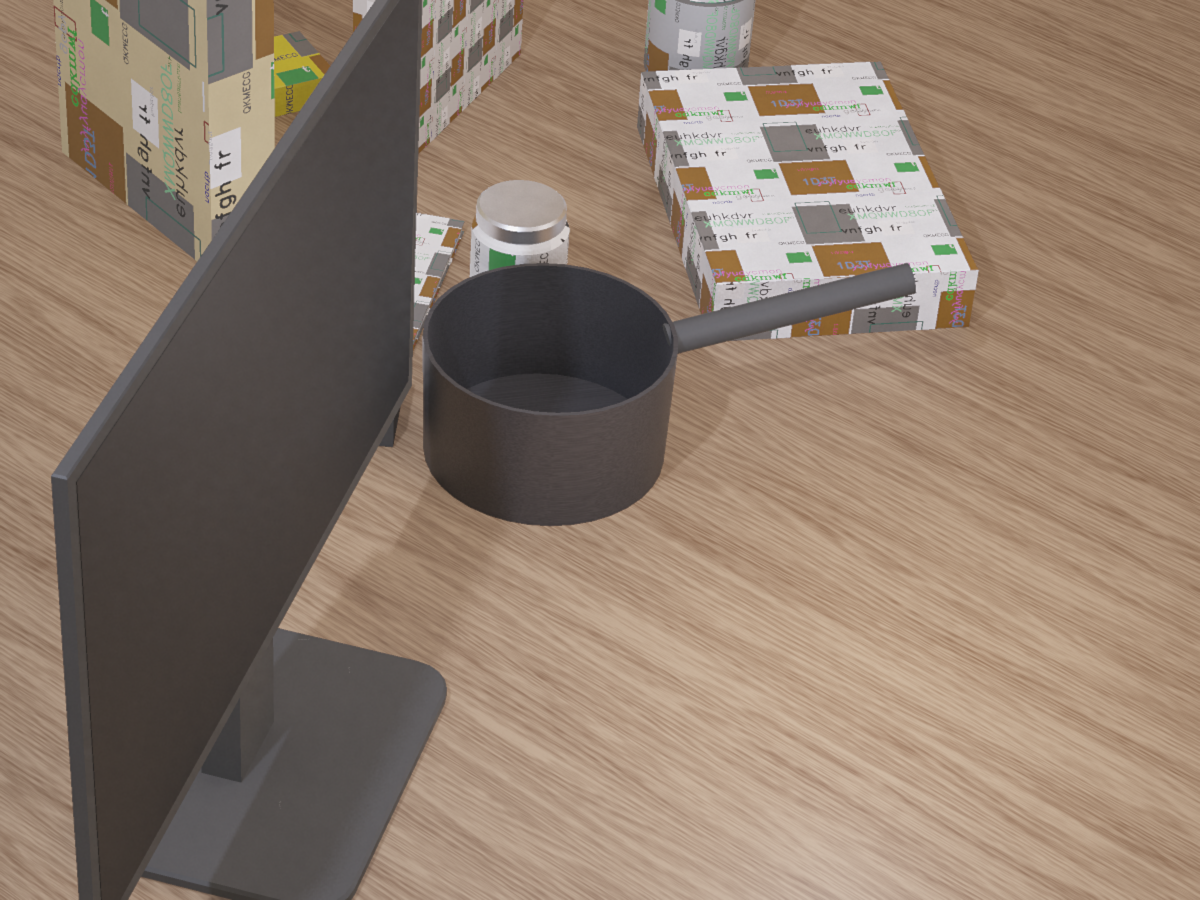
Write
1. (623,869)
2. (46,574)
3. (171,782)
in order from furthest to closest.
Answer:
(46,574) > (623,869) > (171,782)

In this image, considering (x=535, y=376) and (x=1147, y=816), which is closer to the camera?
(x=1147, y=816)

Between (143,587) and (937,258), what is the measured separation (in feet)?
2.820

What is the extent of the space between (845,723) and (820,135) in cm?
59.3

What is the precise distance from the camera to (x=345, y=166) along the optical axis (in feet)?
5.615

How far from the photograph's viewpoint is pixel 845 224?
223.9cm

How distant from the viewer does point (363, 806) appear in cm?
180.6

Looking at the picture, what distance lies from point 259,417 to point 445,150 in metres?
0.759

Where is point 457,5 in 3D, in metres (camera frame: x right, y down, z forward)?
(-0.109, -0.340, 2.347)

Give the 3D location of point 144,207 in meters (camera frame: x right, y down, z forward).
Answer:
(-0.337, -0.180, 2.273)

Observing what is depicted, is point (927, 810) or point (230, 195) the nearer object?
point (927, 810)

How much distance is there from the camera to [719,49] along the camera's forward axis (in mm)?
2431

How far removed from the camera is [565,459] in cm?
199.6

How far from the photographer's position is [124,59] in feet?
7.253

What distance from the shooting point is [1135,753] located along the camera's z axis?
1.896m

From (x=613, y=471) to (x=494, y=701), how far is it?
20.0 cm

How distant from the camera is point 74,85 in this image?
7.501ft
